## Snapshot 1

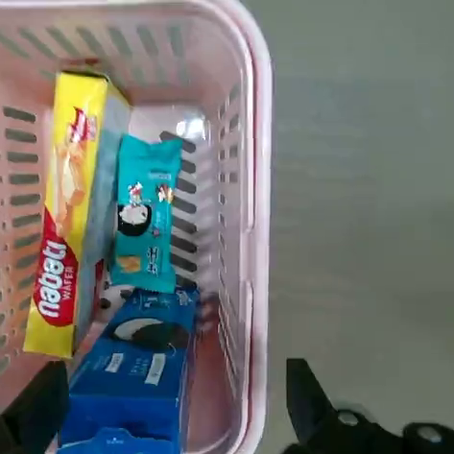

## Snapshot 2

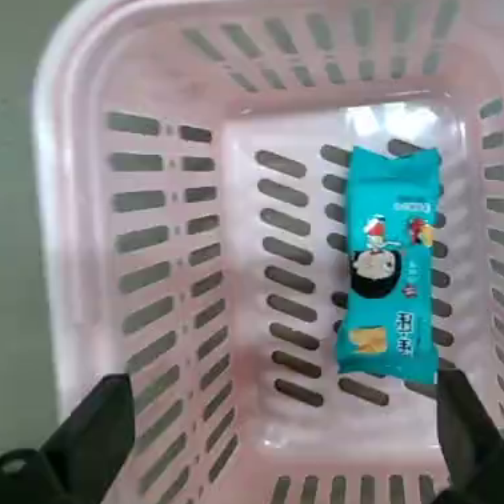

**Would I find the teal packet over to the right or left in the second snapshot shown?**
right

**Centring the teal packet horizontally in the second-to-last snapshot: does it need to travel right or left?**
right

